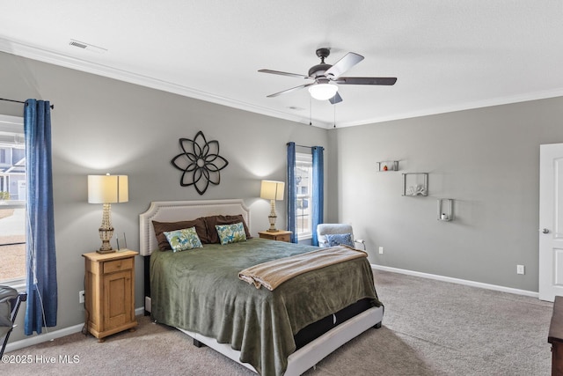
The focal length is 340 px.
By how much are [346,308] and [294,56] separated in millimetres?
2476

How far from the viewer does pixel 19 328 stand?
121 inches

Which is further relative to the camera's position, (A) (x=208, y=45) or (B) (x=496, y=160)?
(B) (x=496, y=160)

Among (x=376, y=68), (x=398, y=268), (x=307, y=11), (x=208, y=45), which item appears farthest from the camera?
(x=398, y=268)

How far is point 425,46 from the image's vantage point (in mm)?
3070

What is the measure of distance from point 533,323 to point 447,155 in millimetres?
2582

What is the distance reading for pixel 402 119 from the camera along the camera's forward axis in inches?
229

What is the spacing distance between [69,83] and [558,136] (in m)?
5.86

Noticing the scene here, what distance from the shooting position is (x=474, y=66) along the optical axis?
3576 millimetres

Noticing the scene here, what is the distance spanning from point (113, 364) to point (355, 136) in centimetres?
521

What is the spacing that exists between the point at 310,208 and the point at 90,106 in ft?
13.6

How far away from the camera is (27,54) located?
3.13m

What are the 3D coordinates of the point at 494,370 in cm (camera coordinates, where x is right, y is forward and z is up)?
(174, 275, -148)

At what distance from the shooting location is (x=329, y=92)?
3.04 metres

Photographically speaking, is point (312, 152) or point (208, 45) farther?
point (312, 152)

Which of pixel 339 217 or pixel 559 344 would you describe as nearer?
pixel 559 344

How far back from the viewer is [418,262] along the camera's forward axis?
5617 millimetres

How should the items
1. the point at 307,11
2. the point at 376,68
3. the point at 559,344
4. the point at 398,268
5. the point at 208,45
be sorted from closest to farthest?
the point at 559,344 → the point at 307,11 → the point at 208,45 → the point at 376,68 → the point at 398,268

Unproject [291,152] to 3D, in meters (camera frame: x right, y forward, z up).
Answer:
(0.18, 5.91, 0.62)

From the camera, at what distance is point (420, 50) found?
3166 mm

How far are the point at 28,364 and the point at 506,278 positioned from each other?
18.6 ft

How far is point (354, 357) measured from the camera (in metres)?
2.95

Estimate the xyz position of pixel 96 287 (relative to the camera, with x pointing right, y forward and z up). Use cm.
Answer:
(-176, 321, -94)
